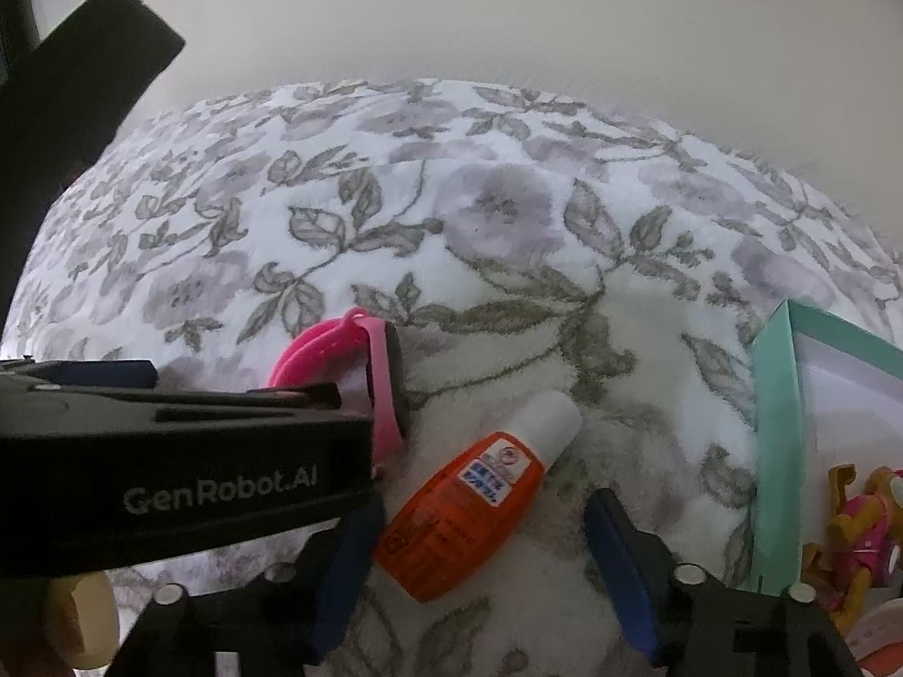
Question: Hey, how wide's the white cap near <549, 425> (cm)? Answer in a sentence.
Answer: From the image, the width of the white cap near <549, 425> is estimated at 1.8 cm.

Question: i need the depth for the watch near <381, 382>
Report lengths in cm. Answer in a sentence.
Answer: In camera coordinates, the watch near <381, 382> has a depth of 12.3 cm.

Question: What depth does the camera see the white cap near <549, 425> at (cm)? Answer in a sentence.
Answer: The white cap near <549, 425> sits 11.9 cm from the camera.

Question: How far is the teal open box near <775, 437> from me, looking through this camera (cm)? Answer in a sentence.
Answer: The distance from the camera to the teal open box near <775, 437> is 11.3 cm.

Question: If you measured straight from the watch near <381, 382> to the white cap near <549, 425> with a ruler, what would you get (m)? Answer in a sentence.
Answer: Measured in 3D, the distance from the watch near <381, 382> to the white cap near <549, 425> is 0.052 m.

